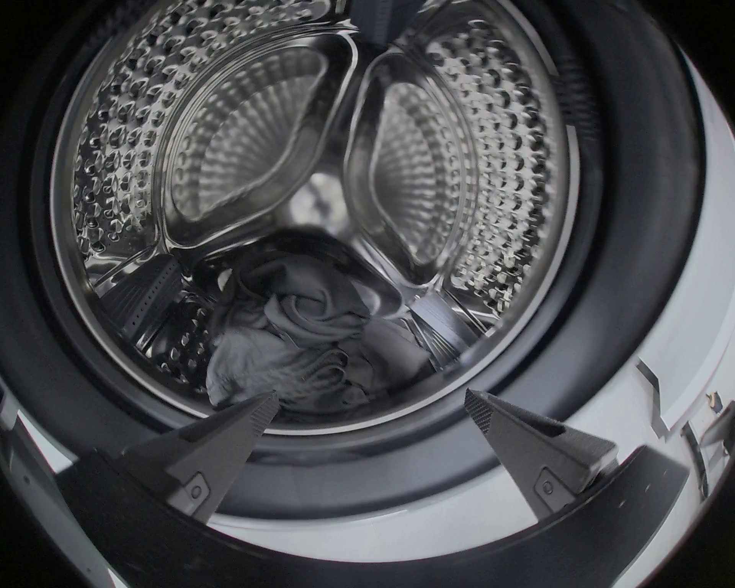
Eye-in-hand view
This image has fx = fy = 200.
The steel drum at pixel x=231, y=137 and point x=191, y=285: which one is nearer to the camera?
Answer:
The steel drum at pixel x=231, y=137.
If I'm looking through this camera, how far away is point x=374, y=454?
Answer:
137 mm.
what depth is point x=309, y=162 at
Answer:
207 mm.
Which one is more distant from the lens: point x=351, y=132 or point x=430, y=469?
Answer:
Point x=351, y=132.
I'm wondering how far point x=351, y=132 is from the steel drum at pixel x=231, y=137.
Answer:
155 mm.
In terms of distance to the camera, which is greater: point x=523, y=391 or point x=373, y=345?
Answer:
Point x=373, y=345.
